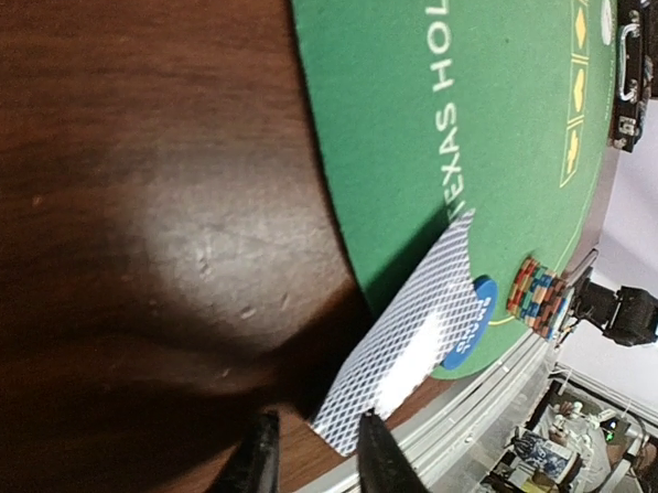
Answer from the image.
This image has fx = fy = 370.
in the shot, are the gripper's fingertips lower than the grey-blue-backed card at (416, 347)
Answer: Yes
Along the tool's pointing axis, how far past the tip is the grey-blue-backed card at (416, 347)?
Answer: Approximately 32 millimetres
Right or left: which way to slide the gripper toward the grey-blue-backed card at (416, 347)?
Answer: Right
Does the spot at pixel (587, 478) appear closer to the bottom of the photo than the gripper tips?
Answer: Yes
